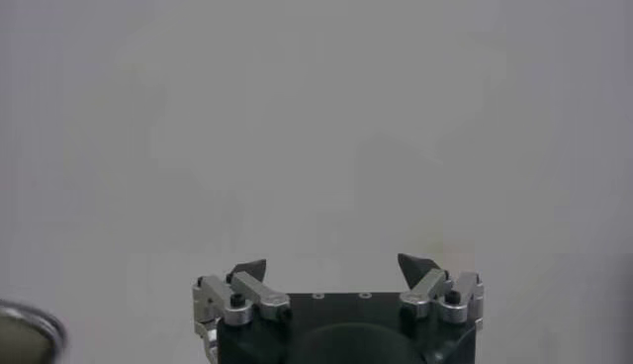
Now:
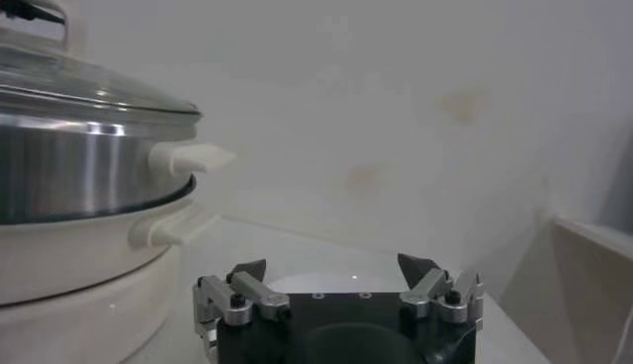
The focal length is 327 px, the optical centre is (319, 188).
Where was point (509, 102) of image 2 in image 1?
[480, 243]
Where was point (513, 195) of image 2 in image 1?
[508, 351]
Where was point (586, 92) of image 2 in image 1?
[561, 227]
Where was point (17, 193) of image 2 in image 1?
out of view
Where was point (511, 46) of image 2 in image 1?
[470, 185]
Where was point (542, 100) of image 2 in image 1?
[516, 238]
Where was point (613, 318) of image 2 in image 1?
out of view
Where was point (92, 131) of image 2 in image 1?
out of view
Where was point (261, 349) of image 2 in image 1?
on the gripper
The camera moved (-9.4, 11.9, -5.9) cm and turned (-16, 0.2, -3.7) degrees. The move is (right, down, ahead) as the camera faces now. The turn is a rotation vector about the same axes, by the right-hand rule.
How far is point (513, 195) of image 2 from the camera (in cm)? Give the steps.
Same point in image 1: (508, 351)
Lens distortion: small
With the camera's turn undone = (508, 351) rotated by (16, -0.2, 3.7) degrees = (482, 259)
Disparity in y = 259 − 195 = 64 px
Pixels from centre = 259 − 188 = 71 px
Depth = (focal length × move down − pixels from centre × move ahead) ÷ disparity = (327 × 11.9 − 71 × (-5.9)) ÷ 64 = (3891.3 − (-418.9)) ÷ 64 = 4310.2 ÷ 64 = 67.3 cm
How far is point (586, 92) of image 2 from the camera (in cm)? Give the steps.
Same point in image 1: (561, 227)
Lens distortion: small
With the camera's turn undone = (561, 227) rotated by (16, -0.2, 3.7) degrees = (559, 151)
Disparity in y = 151 − 92 = 59 px
Pixels from centre = 151 − 188 = -37 px
Depth = (focal length × move down − pixels from centre × move ahead) ÷ disparity = (327 × 11.9 − (-37) × (-5.9)) ÷ 59 = (3891.3 − 218.3) ÷ 59 = 3673 ÷ 59 = 62.3 cm
